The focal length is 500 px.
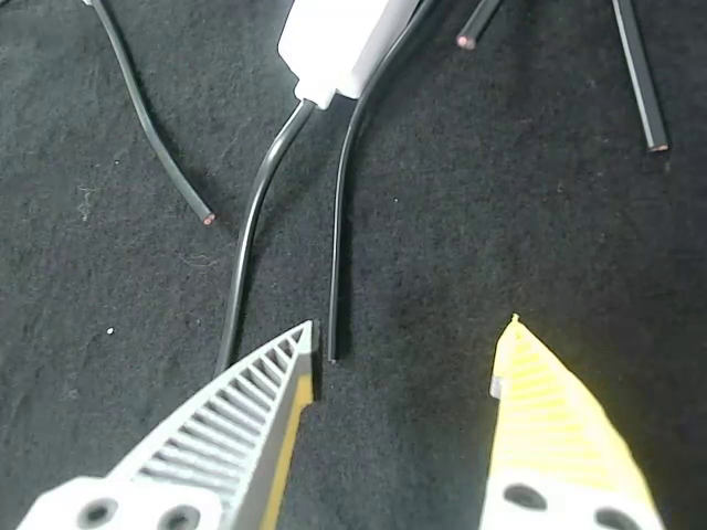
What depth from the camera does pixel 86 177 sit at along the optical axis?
19.4cm

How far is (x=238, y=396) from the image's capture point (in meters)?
0.097

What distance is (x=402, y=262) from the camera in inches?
5.77

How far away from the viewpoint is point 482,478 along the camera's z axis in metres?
0.131

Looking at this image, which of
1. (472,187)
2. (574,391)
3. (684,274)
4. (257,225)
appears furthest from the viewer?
(257,225)

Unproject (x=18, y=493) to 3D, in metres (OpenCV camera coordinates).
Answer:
(-0.117, 0.085, 0.182)

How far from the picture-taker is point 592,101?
136mm

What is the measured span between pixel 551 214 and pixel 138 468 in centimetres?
11.3

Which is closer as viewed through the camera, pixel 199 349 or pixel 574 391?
pixel 574 391

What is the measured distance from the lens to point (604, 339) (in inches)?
4.96

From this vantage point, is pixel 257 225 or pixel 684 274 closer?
pixel 684 274

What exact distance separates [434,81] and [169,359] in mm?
123

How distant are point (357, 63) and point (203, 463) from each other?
11.1 cm

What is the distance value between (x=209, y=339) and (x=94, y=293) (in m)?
0.052

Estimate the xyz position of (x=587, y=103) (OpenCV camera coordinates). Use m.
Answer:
(0.066, -0.042, 0.136)

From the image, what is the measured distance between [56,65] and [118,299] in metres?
0.107

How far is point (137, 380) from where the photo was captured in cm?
17.1

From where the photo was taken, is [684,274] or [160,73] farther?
[160,73]

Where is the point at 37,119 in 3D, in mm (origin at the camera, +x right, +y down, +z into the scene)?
(-125, -57, 208)

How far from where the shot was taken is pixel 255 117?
0.564ft

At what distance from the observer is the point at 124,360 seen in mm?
175

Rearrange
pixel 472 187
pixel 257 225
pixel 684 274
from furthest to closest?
1. pixel 257 225
2. pixel 472 187
3. pixel 684 274
